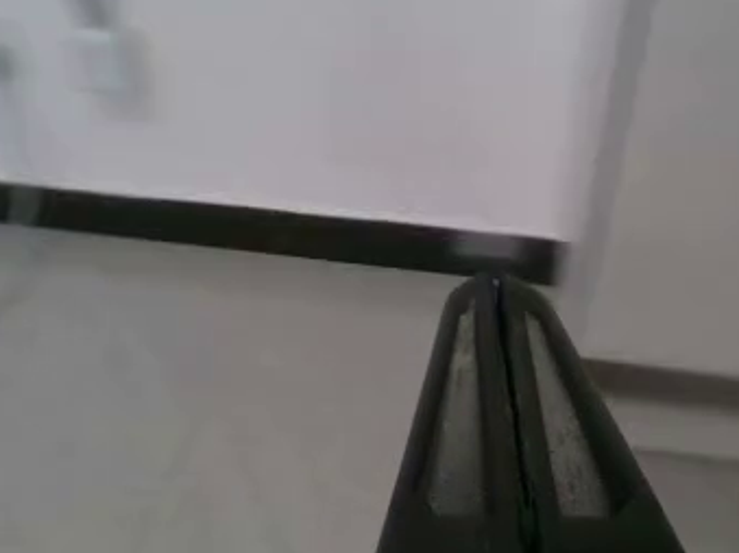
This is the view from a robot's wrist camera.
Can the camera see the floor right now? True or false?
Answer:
true
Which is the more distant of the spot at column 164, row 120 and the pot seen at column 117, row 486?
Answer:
I can't see the pot here.
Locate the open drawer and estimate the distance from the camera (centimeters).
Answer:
I don't see the open drawer anywhere in the frame.
